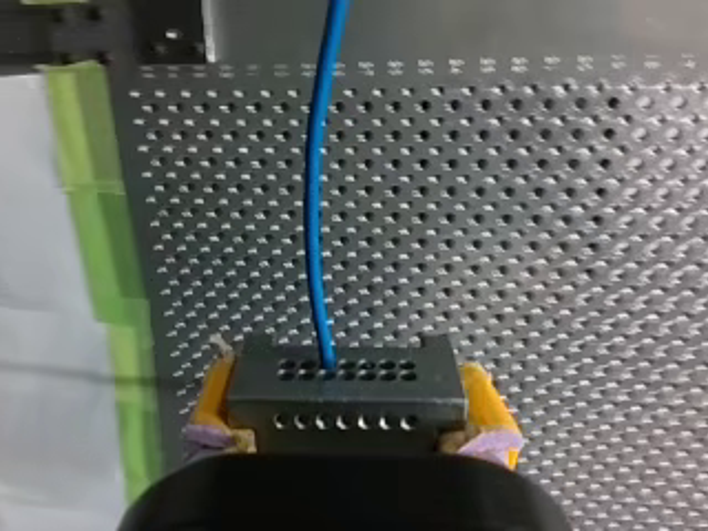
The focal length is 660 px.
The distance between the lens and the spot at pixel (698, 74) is 17 in.
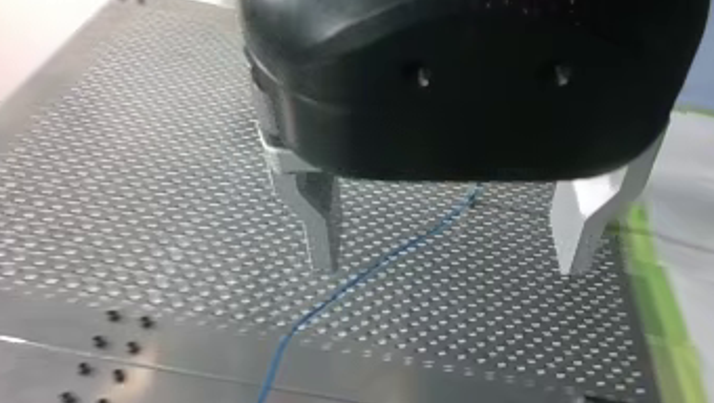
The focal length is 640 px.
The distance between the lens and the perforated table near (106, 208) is 28 in.
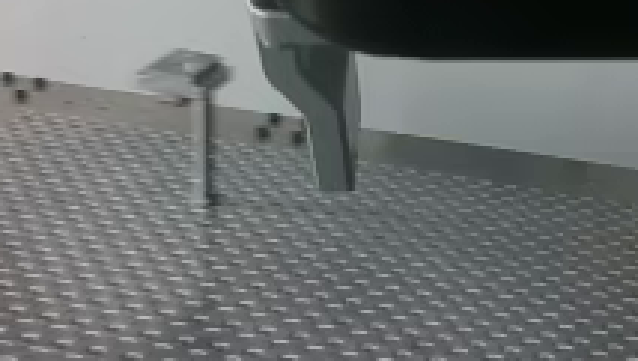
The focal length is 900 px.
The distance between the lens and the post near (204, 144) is 25 in.
